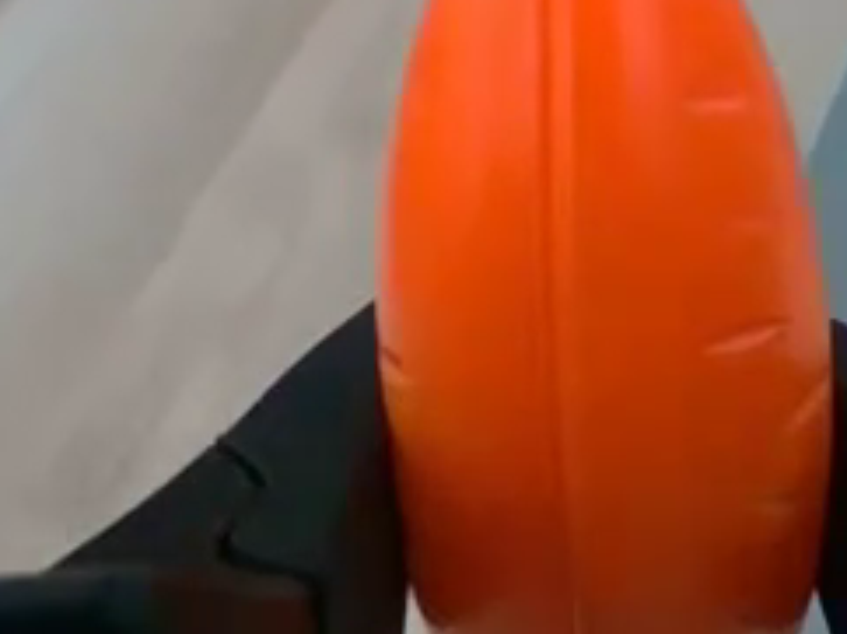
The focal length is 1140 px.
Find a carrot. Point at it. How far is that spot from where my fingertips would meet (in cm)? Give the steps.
Where the fingertips would meet: at (629, 374), depth ~ 11.0 cm
Carrot: at (600, 306), depth ~ 7.1 cm
Forward = object depth - fingertip depth = 7.1 - 11.0 = -3.9 cm
Right of the fingertips ~ -0.5 cm
Down from the fingertips ~ -1.1 cm
Total distance = sqrt(forward**2 + right**2 + down**2) = sqrt((-3.9)**2 + (-0.5)**2 + (-1.1)**2) = 4.1 cm
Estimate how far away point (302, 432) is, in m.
0.079
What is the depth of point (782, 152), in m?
0.077
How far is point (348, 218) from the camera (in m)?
0.349
